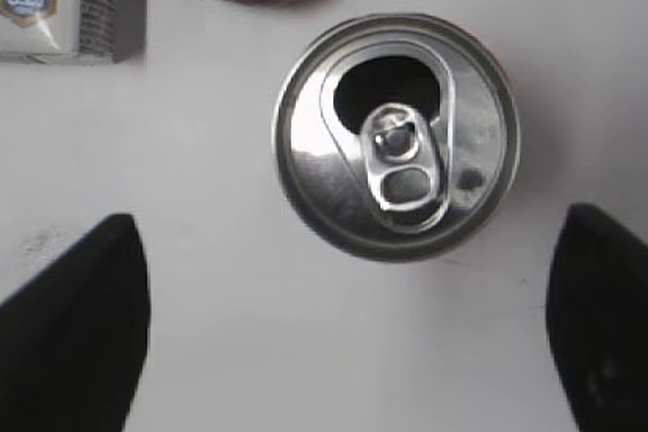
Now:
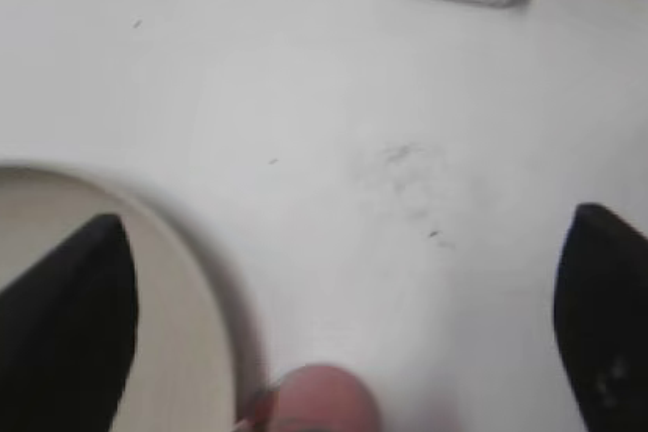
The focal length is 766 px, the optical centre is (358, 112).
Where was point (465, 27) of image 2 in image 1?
[79, 92]
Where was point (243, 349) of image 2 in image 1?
out of view
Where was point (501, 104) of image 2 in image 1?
[133, 170]
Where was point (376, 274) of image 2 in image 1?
hidden
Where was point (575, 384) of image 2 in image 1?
on the gripper
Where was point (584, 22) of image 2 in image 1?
[204, 64]
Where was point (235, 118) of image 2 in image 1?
out of view
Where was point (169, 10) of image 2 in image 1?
out of view
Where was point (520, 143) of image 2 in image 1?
[160, 208]
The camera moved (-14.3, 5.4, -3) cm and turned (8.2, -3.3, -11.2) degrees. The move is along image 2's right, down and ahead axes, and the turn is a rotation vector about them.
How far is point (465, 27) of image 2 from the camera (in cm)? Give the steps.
Match in image 1: (79, 92)
Lens distortion: small
Corrected for the turn = (79, 92) rotated by (-8.2, 3.3, 11.2) degrees = (126, 152)
Disparity in x = 126 − 465 = -339 px
Pixels from centre = 126 − 358 = -232 px
Depth = (focal length × move right − pixels from centre × move ahead) ÷ disparity = (766 × (-14.3) − (-232) × (-3)) ÷ (-339) = (-10953.8 − 696) ÷ (-339) = -11649.8 ÷ (-339) = 34.4 cm
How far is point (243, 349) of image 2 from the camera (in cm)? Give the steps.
Match in image 1: out of view, so can't triangulate
Estimated depth ≈ 33.4 cm
